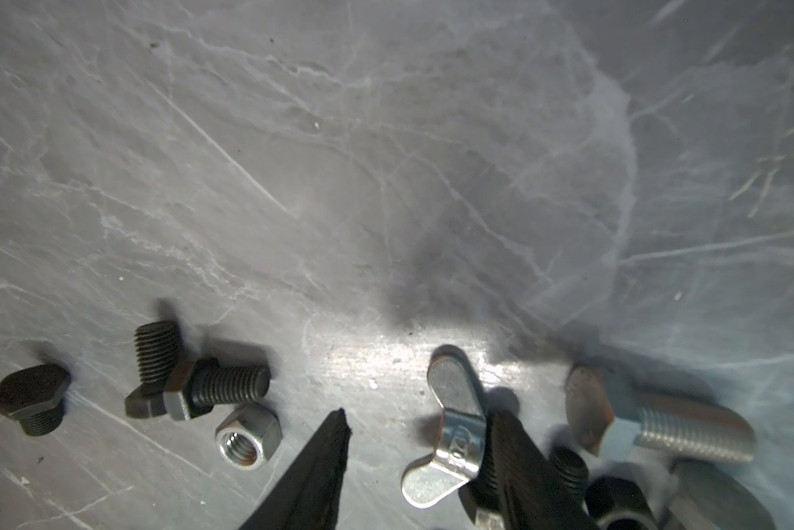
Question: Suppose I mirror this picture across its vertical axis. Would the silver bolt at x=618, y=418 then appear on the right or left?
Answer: left

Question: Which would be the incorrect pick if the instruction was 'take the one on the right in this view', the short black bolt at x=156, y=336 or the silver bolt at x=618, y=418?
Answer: the short black bolt

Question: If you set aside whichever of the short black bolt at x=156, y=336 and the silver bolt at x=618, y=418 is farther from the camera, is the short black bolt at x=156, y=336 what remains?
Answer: no

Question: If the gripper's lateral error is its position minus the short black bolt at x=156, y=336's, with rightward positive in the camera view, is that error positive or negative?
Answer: positive

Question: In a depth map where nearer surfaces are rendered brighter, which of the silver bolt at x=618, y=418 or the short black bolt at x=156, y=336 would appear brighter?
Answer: the silver bolt

